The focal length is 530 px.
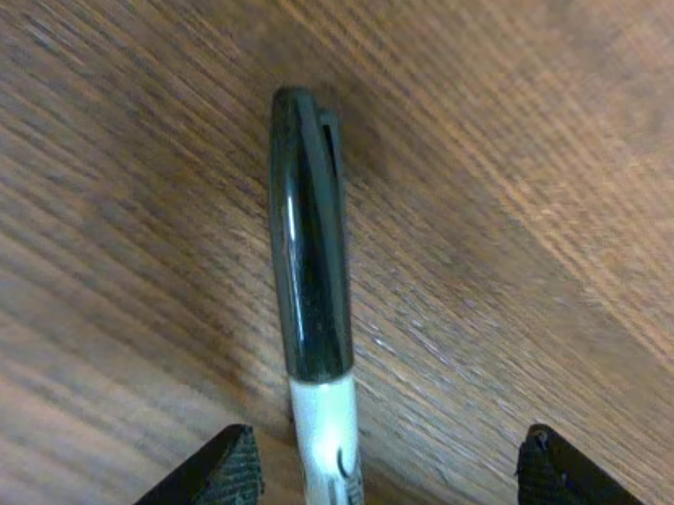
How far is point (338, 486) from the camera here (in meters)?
0.100

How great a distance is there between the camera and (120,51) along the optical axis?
93mm

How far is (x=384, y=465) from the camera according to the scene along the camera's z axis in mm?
118

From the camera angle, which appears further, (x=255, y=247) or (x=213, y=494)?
(x=255, y=247)

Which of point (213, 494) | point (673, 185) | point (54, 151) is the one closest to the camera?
point (213, 494)

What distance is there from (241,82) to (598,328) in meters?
0.097

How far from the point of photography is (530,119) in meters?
0.107

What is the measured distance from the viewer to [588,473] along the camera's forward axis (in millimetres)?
68

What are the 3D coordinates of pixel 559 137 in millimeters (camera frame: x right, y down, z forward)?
(48, -25, 109)

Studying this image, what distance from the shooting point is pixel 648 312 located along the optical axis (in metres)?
0.123

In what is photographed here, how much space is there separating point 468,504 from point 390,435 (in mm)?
30

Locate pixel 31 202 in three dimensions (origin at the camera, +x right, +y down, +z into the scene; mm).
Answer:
(-51, -8, 95)

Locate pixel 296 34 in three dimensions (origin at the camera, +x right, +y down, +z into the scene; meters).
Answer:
(-0.007, -0.039, 0.097)

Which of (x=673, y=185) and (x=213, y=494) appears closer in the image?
(x=213, y=494)

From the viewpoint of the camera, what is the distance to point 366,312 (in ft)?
0.361

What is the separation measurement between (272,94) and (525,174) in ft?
0.179

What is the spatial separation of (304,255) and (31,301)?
0.050 metres

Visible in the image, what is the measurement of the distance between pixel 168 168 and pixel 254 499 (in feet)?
0.198

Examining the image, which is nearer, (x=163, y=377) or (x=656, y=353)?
(x=163, y=377)

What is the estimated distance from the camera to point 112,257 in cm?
9.9

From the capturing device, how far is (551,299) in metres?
0.117

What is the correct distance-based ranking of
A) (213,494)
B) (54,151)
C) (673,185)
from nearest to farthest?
(213,494) < (54,151) < (673,185)

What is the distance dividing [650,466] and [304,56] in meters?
0.136
